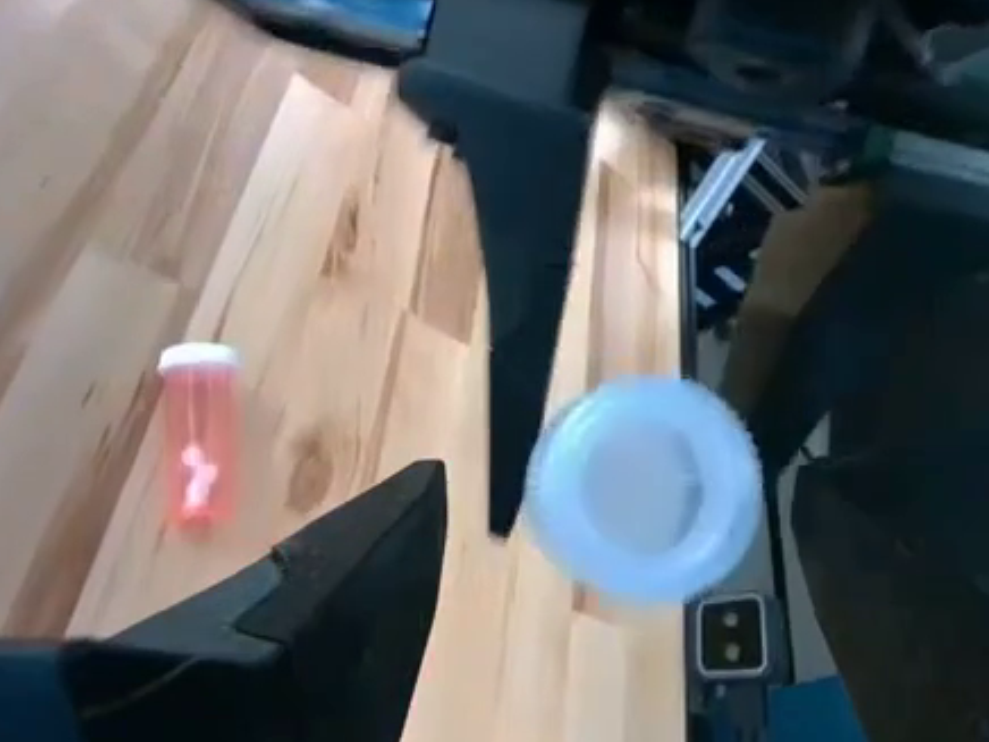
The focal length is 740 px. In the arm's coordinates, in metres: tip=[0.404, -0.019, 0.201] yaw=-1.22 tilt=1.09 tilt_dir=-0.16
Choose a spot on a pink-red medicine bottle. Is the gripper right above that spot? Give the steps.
Pink-red medicine bottle: at (196, 364)
Spot straight below the gripper: (635, 499)
Error right in the image ≈ -0.019 m
Error up in the image ≈ 0.103 m
Image right, in the arm's axes = (cos(yaw), sin(yaw)) = (cos(-1.22), sin(-1.22)) = (0.344, -0.939)
Image up, in the arm's axes = (-sin(yaw), cos(yaw)) = (0.939, 0.344)
Move = error right * image right + error up * image up = -0.019 * (0.344, -0.939) + 0.103 * (0.939, 0.344) = (0.090, 0.053) m
New position = tip + move = (0.404, -0.019) + (0.090, 0.053) = (0.494, 0.034) m
Distance to move = sqrt(0.090^2 + 0.053^2) = 0.104 m
Lined up (within 0.02 m)? 0.104 >= 0.02, so no
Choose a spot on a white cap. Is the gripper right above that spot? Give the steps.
White cap: at (645, 482)
Spot straight below the gripper: (635, 499)
Error right in the image ≈ -0.004 m
Error up in the image ≈ -0.001 m
Image right, in the arm's axes = (cos(yaw), sin(yaw)) = (cos(-1.22), sin(-1.22)) = (0.344, -0.939)
Image up, in the arm's axes = (-sin(yaw), cos(yaw)) = (0.939, 0.344)
Move = error right * image right + error up * image up = -0.004 * (0.344, -0.939) + (-0.001) * (0.939, 0.344) = (-0.002, 0.003) m
New position = tip + move = (0.404, -0.019) + (-0.002, 0.003) = (0.402, -0.016) m
Distance to move = sqrt((-0.002)^2 + 0.003^2) = 0.004 m
Lined up (within 0.02 m)? 0.004 < 0.02, so yes
